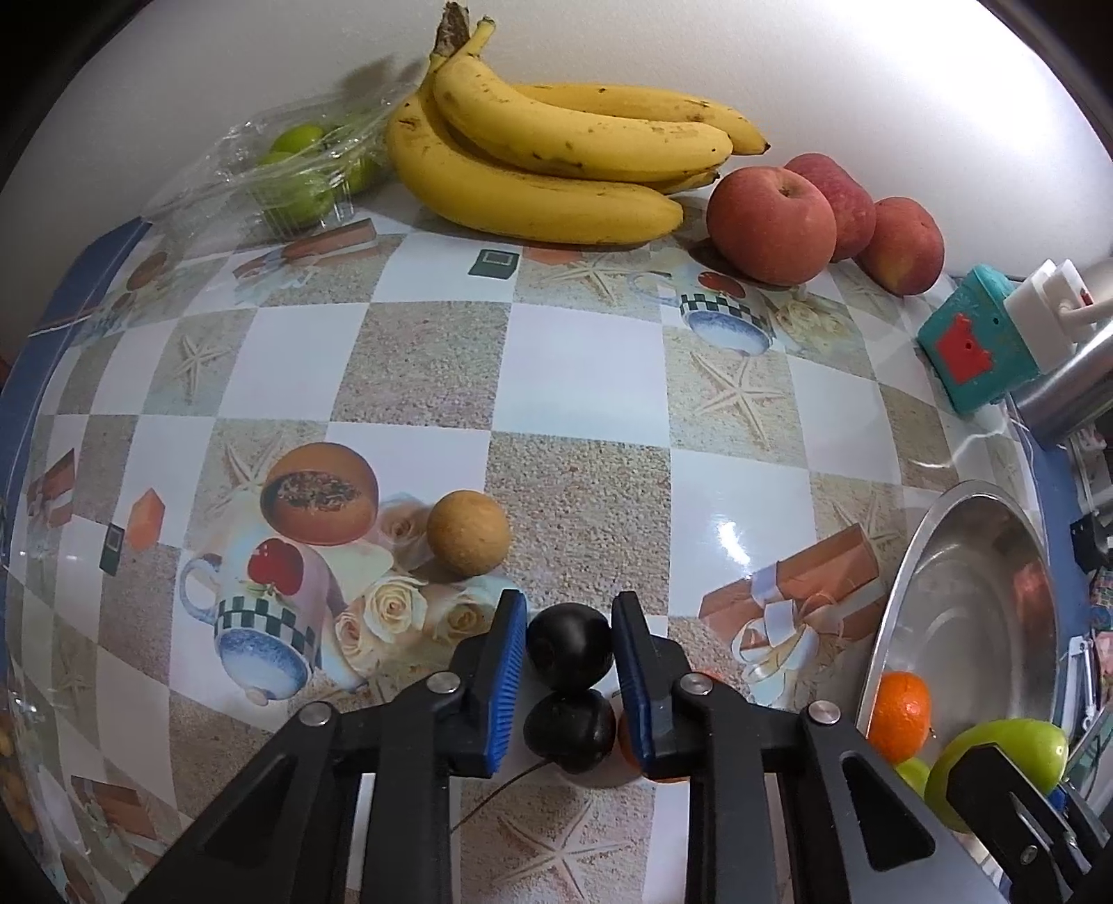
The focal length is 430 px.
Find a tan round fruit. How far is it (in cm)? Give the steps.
Pixel: (469, 528)
Opposite edges: (439, 502), (499, 562)
Size in the image = sqrt((499 - 439)^2 + (562 - 502)^2) = 85 px
Physical size: about 2.6 cm
Depth = focal length * physical size / size in the image = 430 * 2.6 / 85 = 13.2 cm
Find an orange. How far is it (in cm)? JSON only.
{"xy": [898, 711], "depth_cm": 10.2}
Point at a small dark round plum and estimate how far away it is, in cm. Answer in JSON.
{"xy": [570, 635], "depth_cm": 11.5}
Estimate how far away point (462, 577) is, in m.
0.14
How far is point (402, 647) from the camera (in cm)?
12.9
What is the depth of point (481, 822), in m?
0.11
